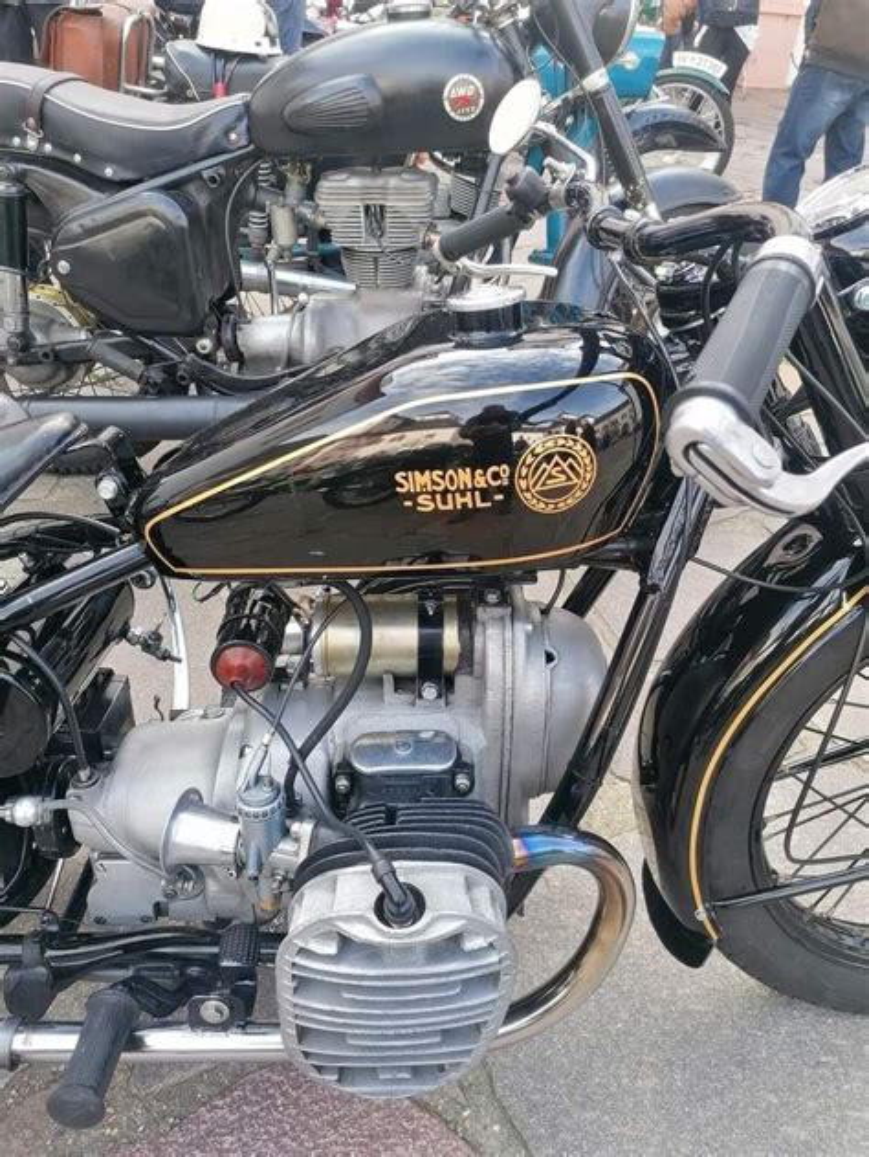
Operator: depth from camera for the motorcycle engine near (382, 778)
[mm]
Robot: Close to 1532 millimeters.
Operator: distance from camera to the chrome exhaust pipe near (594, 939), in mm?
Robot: 1604 millimeters or so.
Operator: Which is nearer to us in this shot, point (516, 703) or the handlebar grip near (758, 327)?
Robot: The handlebar grip near (758, 327) is closest.
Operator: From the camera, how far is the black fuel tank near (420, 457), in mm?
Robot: Around 1393 millimeters.
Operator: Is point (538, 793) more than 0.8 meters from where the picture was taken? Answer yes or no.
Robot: yes
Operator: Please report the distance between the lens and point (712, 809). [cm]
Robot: About 158.6 centimeters.
